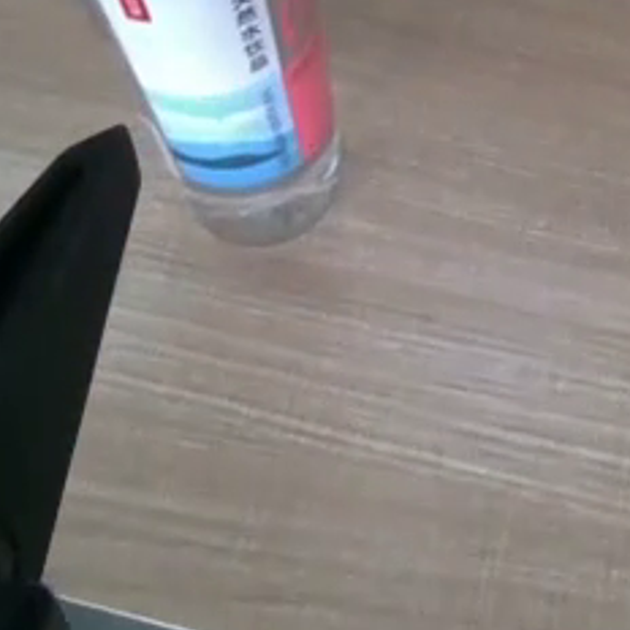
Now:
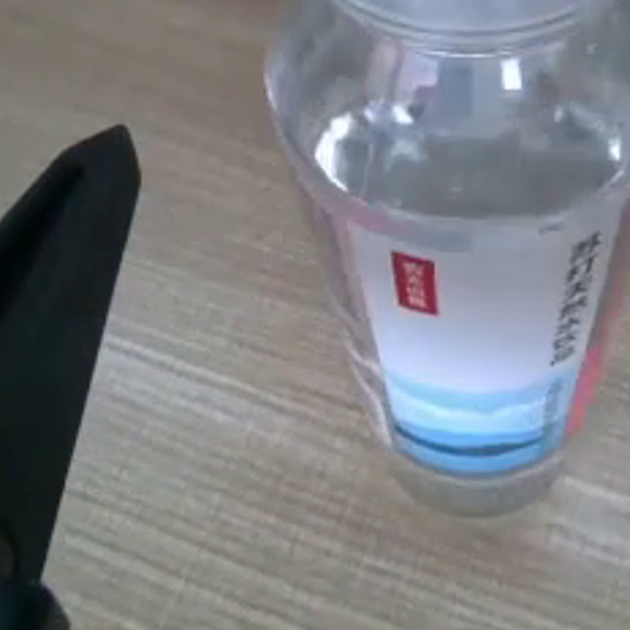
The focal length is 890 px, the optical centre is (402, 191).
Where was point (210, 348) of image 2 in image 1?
[53, 146]
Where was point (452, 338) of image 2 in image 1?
[168, 43]
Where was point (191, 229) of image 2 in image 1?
[30, 56]
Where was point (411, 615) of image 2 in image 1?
[221, 320]
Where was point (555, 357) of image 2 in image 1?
[252, 63]
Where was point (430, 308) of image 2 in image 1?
[145, 16]
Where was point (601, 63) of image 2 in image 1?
out of view
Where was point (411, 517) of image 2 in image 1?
[219, 253]
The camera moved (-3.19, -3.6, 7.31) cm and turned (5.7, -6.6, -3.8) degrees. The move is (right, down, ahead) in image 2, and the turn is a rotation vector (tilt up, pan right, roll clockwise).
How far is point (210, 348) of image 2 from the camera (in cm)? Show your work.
Match in image 1: (53, 146)
Lens distortion: small
With the camera's turn undone = (53, 146) rotated by (-5.7, 6.6, 3.8) degrees = (168, 216)
Parallax in y = 216 - 348 = -132 px
Pixels from centre = 216 - 191 = 25 px
Depth = (focal length * move down - pixels from centre * move ahead) / parallax = (890 * (-3.6) - 25 * 7.31) / (-132) = (-3204 - 182.75) / (-132) = -3386.75 / (-132) = 25.7 cm
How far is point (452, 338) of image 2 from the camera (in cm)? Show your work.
Match in image 1: (168, 43)
Lens distortion: small
With the camera's turn undone = (168, 43) rotated by (-5.7, 6.6, 3.8) degrees = (284, 124)
Parallax in y = 124 - 338 = -214 px
Pixels from centre = 124 - 191 = -67 px
Depth = (focal length * move down - pixels from centre * move ahead) / parallax = (890 * (-3.6) - (-67) * 7.31) / (-214) = (-3204 - (-489.77)) / (-214) = -2714.23 / (-214) = 12.7 cm
